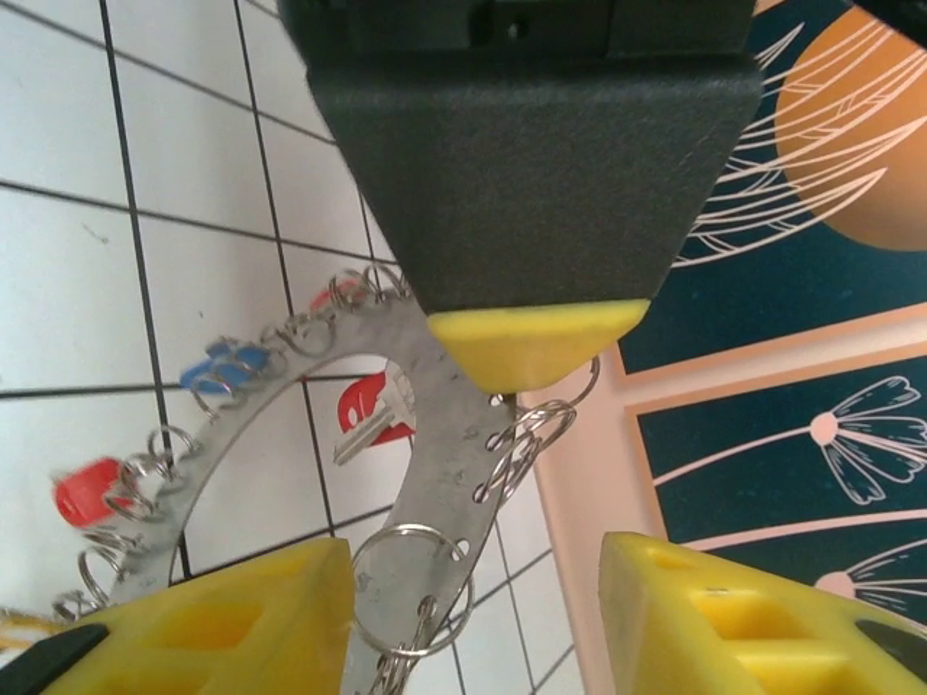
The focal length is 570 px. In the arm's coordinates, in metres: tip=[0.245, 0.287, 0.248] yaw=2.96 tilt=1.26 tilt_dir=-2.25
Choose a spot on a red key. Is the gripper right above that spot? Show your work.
Red key: at (90, 491)
Where the gripper would land: left of the image
Gap right in the image ~ 0.023 m
Gap up in the image ~ 0.057 m
Image right, in the arm's axes = (cos(yaw), sin(yaw)) = (cos(2.96), sin(2.96)) = (-0.984, 0.181)
Image up, in the arm's axes = (-sin(yaw), cos(yaw)) = (-0.181, -0.984)
Move = gap right * image right + gap up * image up = 0.023 * (-0.984, 0.181) + 0.057 * (-0.181, -0.984) = (-0.033, -0.052) m
Target = tip + move = (0.245, 0.287) + (-0.033, -0.052) = (0.212, 0.235) m
Distance to move = sqrt((-0.033)**2 + (-0.052)**2) = 0.062 m
Lined up (within 0.02 m)? 0.062 >= 0.02, so no
